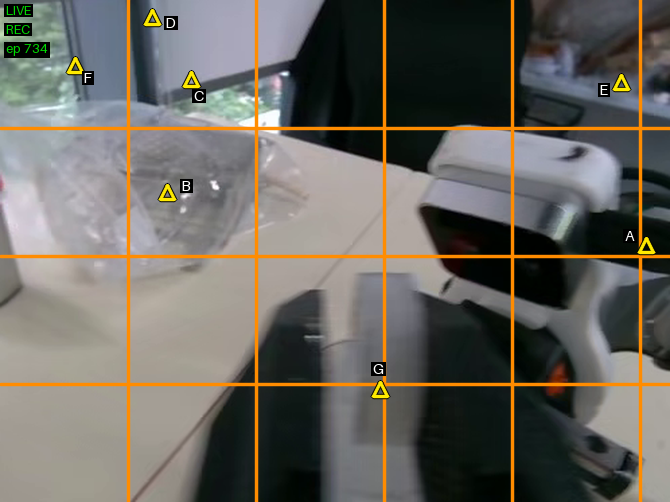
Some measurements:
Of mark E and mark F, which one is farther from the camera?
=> mark E
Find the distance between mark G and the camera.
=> 3.2in
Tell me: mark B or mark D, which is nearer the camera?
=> mark B
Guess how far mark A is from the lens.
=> 5.3in
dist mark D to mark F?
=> 7.6in
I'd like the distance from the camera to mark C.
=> 44.9in
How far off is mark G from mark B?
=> 17.4in
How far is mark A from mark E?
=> 60.8in
